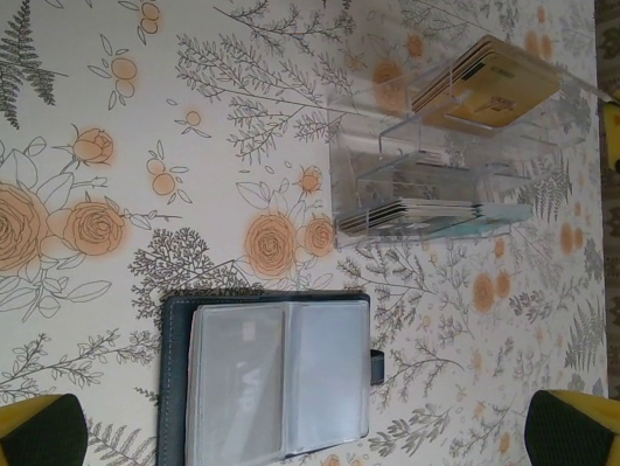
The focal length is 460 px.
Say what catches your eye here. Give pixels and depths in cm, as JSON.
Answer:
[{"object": "card holder", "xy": [269, 393], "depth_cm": 26.7}]

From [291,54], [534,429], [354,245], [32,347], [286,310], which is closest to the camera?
[534,429]

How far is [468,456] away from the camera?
0.422 m

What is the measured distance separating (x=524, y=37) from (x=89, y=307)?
0.542 meters

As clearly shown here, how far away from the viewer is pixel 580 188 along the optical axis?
630 mm

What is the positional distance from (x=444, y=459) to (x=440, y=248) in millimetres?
187

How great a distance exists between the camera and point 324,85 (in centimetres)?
32.2

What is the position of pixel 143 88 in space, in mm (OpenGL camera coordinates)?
(-88, 76, -237)

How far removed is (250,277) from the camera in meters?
0.275

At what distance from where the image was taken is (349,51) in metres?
0.341

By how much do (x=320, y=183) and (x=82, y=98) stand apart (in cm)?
15.7

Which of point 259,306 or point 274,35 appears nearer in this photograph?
point 259,306

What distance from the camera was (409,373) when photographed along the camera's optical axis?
371 mm

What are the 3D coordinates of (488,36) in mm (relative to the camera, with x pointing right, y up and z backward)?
(92, 101, -239)

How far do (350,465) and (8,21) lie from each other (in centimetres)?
33.3

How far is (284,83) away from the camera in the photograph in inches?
11.78

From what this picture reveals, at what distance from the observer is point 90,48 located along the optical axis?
22.1 cm

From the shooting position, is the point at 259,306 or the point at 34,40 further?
the point at 259,306
